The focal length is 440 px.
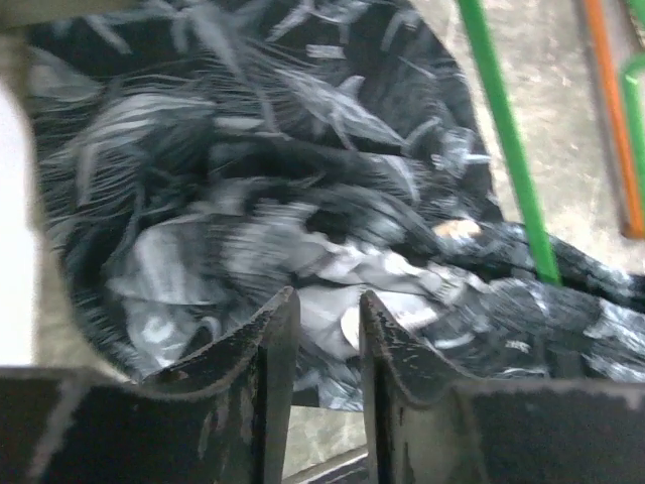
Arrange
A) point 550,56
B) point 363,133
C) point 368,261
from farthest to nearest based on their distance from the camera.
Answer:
point 550,56
point 363,133
point 368,261

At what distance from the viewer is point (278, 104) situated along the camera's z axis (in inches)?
10.85

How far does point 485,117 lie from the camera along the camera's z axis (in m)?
0.390

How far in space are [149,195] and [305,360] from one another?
141mm

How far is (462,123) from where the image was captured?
1.095ft

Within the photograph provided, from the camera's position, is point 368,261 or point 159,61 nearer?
point 159,61

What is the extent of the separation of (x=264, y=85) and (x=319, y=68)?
0.046 metres

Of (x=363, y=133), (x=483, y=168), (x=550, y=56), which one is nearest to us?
(x=363, y=133)

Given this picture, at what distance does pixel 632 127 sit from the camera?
0.682 ft

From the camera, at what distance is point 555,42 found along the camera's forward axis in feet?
1.403

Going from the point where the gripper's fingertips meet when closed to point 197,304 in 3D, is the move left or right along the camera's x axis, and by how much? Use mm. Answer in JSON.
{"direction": "left", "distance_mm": 75}

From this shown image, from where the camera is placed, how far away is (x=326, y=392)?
11.80 inches

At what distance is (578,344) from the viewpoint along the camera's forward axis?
0.275 meters

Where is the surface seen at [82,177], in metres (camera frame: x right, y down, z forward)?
(-0.135, -0.036, 0.250)

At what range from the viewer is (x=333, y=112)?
0.299m

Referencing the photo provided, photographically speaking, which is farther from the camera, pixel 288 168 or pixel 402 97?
pixel 402 97

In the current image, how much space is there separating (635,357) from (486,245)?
0.118 meters

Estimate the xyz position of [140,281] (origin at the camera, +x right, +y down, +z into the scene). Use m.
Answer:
(-0.104, 0.023, 0.253)

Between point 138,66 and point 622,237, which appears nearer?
point 138,66

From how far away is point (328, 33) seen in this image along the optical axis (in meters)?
0.297

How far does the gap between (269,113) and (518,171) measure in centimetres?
15.4

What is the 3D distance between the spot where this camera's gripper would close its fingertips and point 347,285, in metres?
0.131

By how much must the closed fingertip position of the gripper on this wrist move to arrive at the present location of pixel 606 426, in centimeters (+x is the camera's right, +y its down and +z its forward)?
(2.1, -0.3, -11.5)

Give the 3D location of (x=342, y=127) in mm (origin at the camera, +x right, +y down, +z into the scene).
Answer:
(14, -79, 302)

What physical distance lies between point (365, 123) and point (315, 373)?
0.177 meters

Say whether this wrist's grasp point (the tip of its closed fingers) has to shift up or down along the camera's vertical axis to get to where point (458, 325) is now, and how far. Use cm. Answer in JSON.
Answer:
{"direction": "down", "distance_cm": 3.5}

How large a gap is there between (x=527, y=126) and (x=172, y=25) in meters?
0.327
